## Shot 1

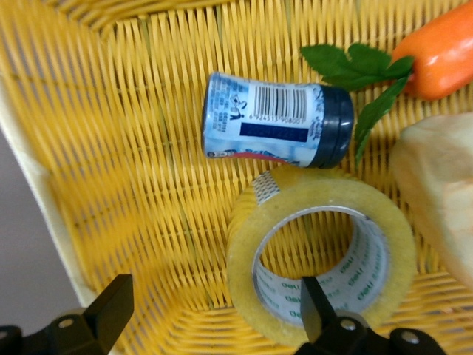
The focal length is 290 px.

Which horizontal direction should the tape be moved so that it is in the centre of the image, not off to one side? left
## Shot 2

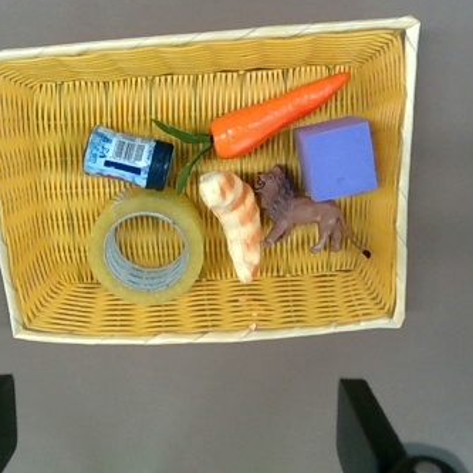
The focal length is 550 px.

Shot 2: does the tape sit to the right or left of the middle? left
